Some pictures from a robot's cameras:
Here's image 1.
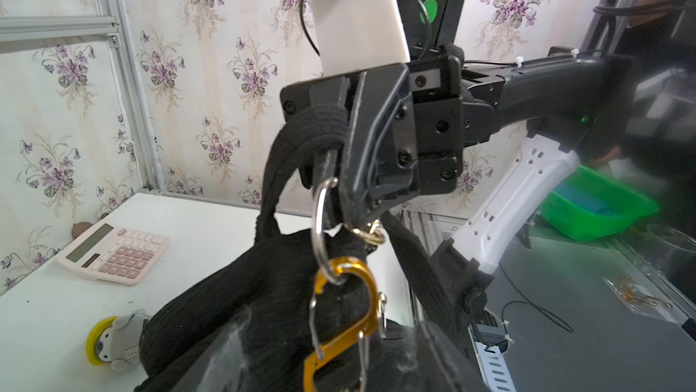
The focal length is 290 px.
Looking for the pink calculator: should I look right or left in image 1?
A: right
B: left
B
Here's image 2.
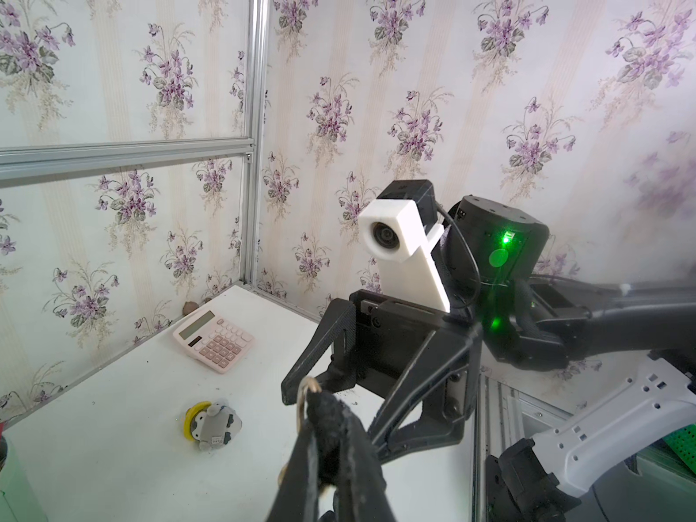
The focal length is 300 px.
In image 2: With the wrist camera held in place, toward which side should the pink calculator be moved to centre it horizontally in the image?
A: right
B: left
A
